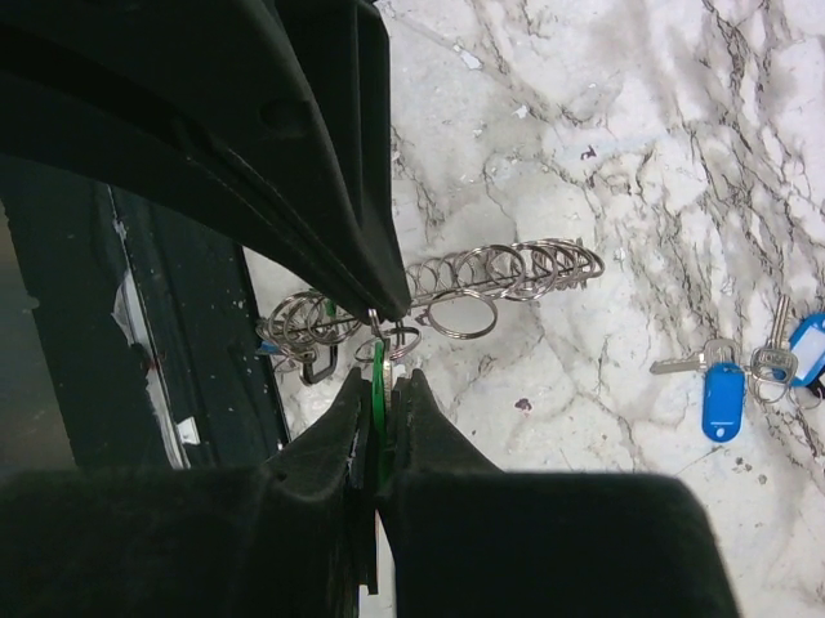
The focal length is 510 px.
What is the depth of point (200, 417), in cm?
30.0
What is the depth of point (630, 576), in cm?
2.9
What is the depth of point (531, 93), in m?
0.291
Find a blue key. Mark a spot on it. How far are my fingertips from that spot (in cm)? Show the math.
Where the fingertips would meet: at (396, 379), depth ≈ 14.9 cm
Blue key: at (726, 383), depth ≈ 29.6 cm
Ahead = object depth - fingertip depth = 29.6 - 14.9 = 14.7 cm
Right of the fingertips ≈ 18.9 cm
Down from the fingertips ≈ 2.2 cm
Distance = √(ahead² + right² + down²) = √(14.7² + 18.9² + 2.2²) = 24.0 cm
